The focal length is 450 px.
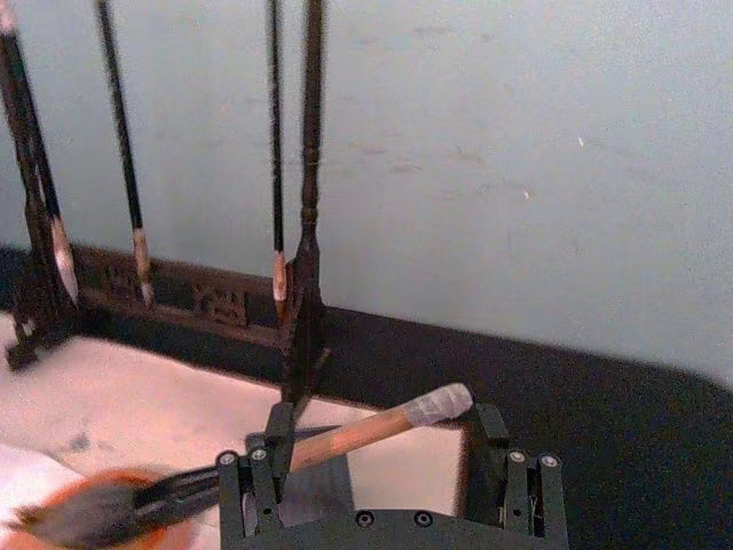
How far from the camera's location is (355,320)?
19.70 inches

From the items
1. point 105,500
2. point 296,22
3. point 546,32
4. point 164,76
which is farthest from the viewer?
point 164,76

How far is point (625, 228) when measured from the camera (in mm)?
409

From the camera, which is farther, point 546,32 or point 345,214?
point 345,214

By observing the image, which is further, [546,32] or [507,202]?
[507,202]

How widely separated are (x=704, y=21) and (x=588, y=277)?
0.723 feet

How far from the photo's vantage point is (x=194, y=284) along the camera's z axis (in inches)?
14.27

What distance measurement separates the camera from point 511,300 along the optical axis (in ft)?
1.536

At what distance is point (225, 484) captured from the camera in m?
0.126

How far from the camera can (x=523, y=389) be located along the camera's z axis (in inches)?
15.96

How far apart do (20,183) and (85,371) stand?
35.4 cm

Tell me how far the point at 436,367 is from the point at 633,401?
173 millimetres

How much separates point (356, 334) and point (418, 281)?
87 mm

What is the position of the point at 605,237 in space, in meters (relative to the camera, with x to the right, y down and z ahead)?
(0.224, -0.035, 0.417)

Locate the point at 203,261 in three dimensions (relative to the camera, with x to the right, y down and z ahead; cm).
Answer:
(-20.0, -1.7, 56.1)

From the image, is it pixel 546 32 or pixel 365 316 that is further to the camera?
pixel 365 316

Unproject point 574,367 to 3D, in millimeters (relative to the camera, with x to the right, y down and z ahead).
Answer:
(204, 89, 436)

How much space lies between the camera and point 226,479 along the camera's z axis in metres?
0.127

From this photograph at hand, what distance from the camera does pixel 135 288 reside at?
38.3 centimetres

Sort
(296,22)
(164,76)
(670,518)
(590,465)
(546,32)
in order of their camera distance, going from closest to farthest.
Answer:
(670,518) < (590,465) < (546,32) < (296,22) < (164,76)

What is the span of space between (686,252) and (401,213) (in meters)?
0.263

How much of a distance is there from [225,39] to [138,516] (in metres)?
0.414

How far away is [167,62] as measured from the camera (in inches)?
18.39
